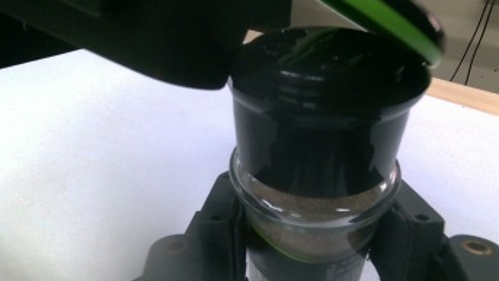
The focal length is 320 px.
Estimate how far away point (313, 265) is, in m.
0.07
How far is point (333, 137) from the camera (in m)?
0.05
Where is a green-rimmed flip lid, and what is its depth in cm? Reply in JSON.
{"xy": [396, 18], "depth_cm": 6.0}
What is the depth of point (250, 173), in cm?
6.3
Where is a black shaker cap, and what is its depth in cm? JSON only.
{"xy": [328, 85], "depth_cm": 4.8}
